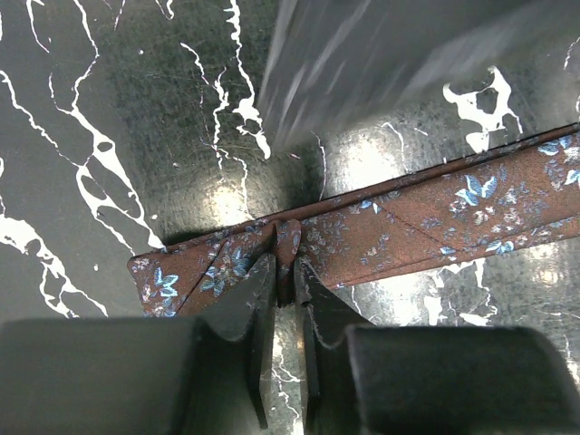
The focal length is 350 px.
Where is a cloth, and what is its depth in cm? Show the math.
Position in the image: (508, 198)
Edge pixels: (352, 192), (377, 278)
Span in the image = √((377 - 352)² + (278 - 192)²) = 90 px
Actual span ≈ 4.0 cm
Depth = focal length · actual span / span in the image = 350 · 4.0 / 90 = 15.6 cm
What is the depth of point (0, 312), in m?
0.174
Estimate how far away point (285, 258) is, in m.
0.152
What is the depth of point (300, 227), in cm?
15.4
